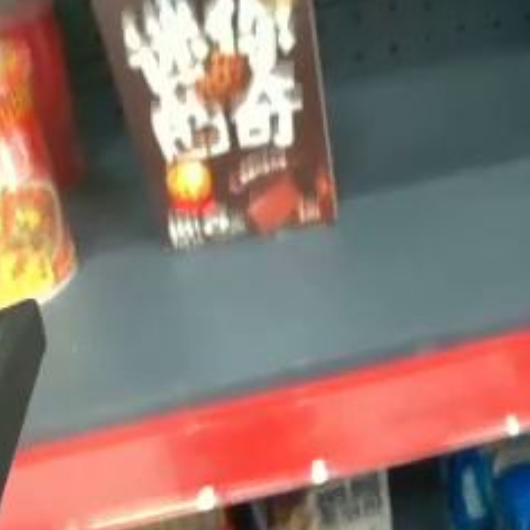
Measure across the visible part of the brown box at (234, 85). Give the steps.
Physical size ≈ 8.7 cm
Edge pixels: (125, 104), (320, 71)
Apparent size = √((320 − 125)² + (104 − 71)²) = 198 px
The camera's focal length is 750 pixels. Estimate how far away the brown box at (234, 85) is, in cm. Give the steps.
Distance = focal length × physical size / apparent size = 750 × 8.7 / 198 = 33.0 cm
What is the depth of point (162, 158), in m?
0.342
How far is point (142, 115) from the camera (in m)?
0.328
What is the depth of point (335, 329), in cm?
31.0
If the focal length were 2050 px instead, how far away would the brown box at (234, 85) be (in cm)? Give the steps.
Distance = focal length × physical size / apparent size = 2050 × 8.7 / 198 = 90.1 cm
